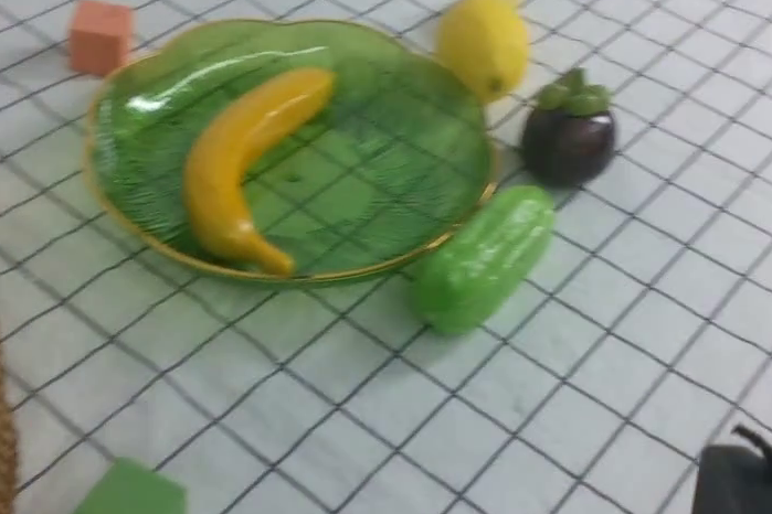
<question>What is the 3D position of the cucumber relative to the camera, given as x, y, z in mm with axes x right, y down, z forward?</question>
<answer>(53, 4, 533)</answer>
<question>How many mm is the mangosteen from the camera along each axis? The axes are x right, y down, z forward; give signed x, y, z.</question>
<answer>(122, -84, 618)</answer>
